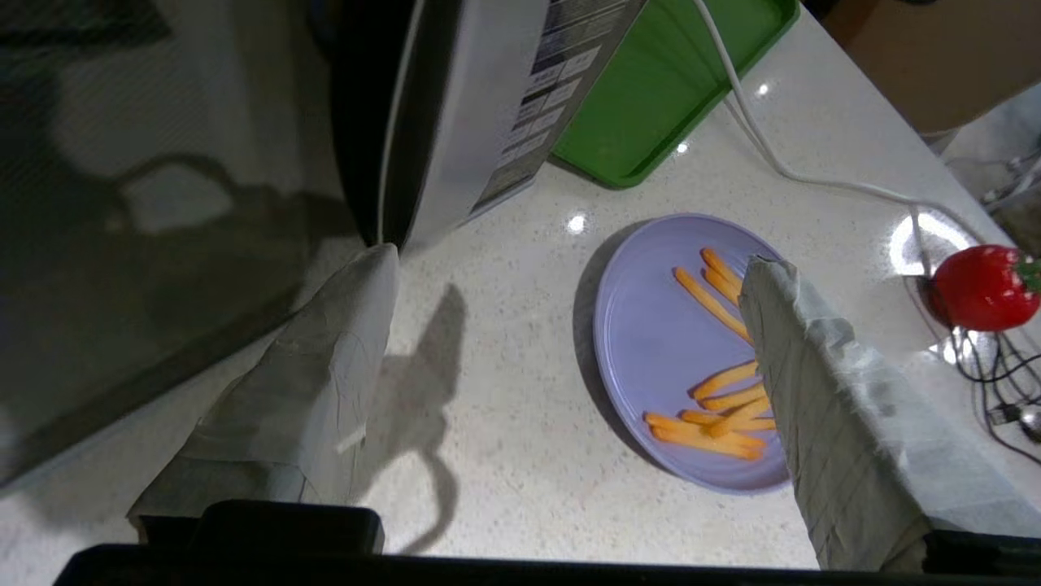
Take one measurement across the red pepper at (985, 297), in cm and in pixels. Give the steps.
Physical span ~ 7.4 cm
Edge pixels: (985, 244), (985, 332)
Span in the image = 332 - 244 = 88 px
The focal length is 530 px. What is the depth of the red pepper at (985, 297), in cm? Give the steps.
Depth = focal length * physical span / span in the image = 530 * 7.4 / 88 = 44.6 cm
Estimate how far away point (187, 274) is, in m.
0.182
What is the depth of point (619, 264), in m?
0.358
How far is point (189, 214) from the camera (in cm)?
15.5
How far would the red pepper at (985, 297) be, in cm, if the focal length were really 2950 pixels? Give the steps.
Depth = focal length * physical span / span in the image = 2950 * 7.4 / 88 = 248.1 cm
